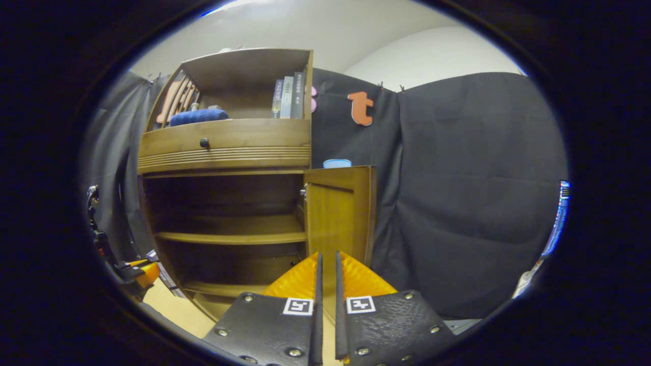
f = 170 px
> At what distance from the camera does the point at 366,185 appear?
Looks like 19.0 centimeters.
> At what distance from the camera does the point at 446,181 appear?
Looks like 70.4 centimeters.
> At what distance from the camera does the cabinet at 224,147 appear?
Looks like 34.7 centimeters.
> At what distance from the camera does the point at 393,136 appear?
Looks like 102.5 centimeters.
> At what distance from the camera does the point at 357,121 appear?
Looks like 95.4 centimeters.
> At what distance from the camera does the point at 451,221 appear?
Looks like 64.2 centimeters.
